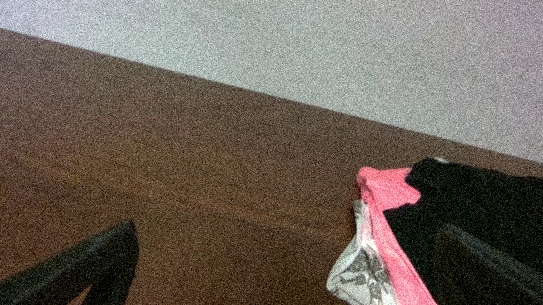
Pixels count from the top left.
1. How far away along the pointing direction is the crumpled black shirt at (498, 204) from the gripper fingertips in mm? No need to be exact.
228 millimeters from the fingertips.
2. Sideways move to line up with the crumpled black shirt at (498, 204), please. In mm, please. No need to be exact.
Best guess: 257 millimeters right.
